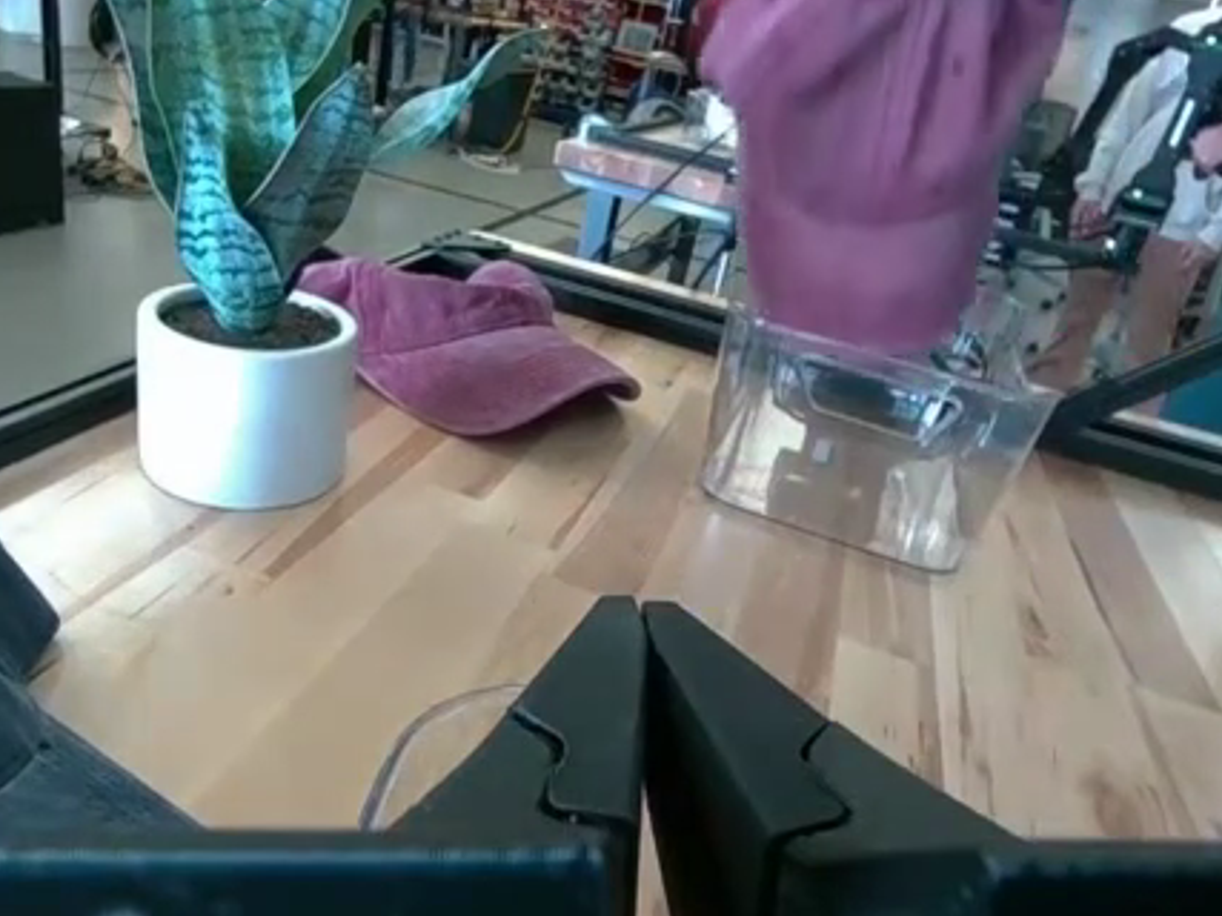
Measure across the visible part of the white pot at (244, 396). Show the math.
Real size ≈ 9.5 cm
Edges: (135, 392), (351, 407)
Size in the image = sqrt((351 - 135)^2 + (407 - 392)^2) = 217 px
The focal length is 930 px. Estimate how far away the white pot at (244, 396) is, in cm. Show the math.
Depth = focal length * real size / size in the image = 930 * 9.5 / 217 = 40.7 cm
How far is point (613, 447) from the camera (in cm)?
55.7
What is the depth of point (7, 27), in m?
3.631
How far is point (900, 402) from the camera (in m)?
0.459
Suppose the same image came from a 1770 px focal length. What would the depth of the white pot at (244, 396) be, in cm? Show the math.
Depth = focal length * real size / size in the image = 1770 * 9.5 / 217 = 77.5 cm
